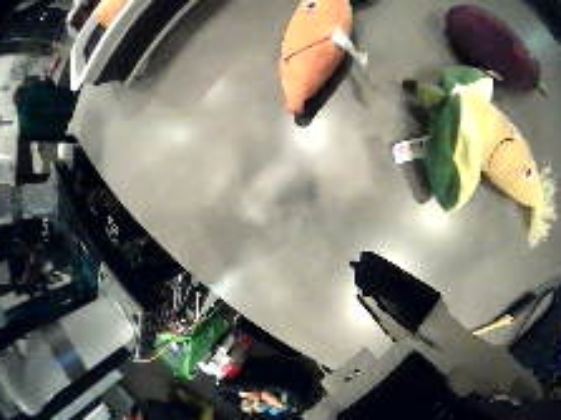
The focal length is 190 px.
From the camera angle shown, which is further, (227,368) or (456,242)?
(227,368)

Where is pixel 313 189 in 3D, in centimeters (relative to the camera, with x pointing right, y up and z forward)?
(3.5, 2.2, 20.2)

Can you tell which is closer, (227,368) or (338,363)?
(338,363)

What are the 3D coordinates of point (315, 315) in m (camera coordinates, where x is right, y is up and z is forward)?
(0.044, -0.134, 0.217)

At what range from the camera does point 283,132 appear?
0.20m

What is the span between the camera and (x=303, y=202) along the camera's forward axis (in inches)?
8.13

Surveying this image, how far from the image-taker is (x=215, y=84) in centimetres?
22.0

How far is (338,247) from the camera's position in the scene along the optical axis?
7.89 inches

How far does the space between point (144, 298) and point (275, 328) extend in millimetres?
232

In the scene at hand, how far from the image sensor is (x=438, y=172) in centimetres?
13.2

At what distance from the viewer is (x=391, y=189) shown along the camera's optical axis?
0.18 meters

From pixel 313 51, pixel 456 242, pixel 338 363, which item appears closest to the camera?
pixel 313 51

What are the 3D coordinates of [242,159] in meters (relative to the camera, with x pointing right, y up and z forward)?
(-0.045, 0.060, 0.221)

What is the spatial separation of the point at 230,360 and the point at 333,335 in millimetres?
1099

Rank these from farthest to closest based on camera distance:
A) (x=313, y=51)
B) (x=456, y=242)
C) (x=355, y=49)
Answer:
1. (x=456, y=242)
2. (x=313, y=51)
3. (x=355, y=49)

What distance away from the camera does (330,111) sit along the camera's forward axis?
0.612 feet

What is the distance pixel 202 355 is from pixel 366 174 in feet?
4.05

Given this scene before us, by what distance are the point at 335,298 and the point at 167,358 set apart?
1.22 metres

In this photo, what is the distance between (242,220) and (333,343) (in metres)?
0.20

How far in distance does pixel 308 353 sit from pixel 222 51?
446 mm

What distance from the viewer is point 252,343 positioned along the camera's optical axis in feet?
3.41

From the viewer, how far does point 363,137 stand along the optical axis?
18.0 cm
